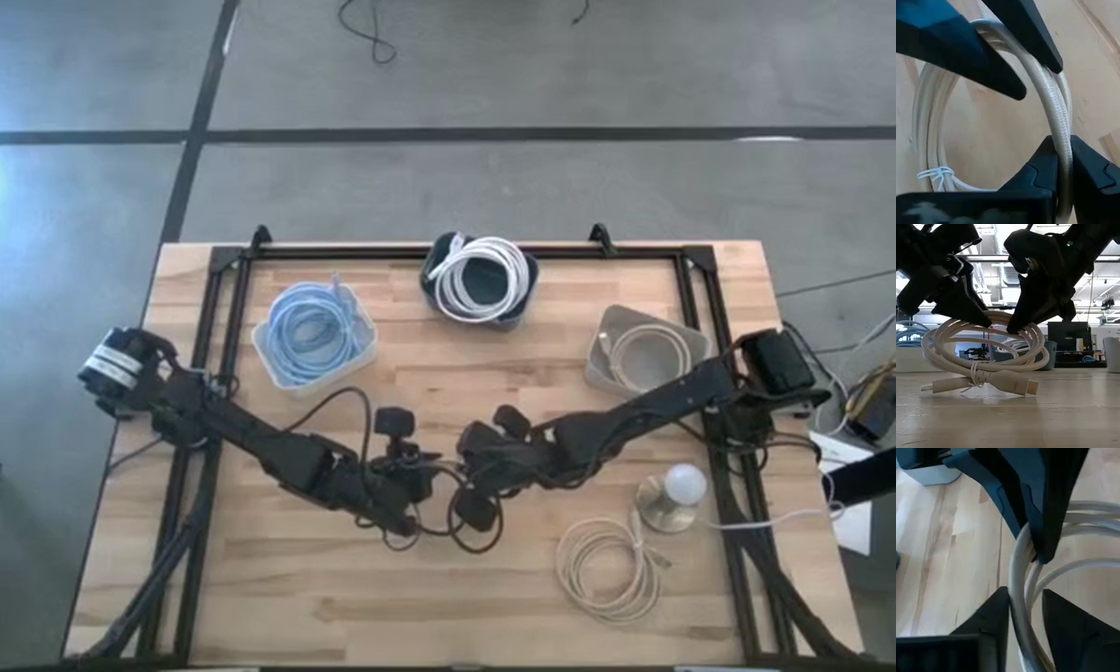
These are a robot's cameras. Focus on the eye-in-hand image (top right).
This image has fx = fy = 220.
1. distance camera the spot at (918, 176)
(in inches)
6.3in
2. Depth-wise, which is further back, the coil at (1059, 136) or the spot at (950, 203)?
The coil at (1059, 136)
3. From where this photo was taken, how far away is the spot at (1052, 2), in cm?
22.4cm
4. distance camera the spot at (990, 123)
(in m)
0.199m
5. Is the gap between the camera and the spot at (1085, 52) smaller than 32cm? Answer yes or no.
Yes
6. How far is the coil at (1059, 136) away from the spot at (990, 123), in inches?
4.7in
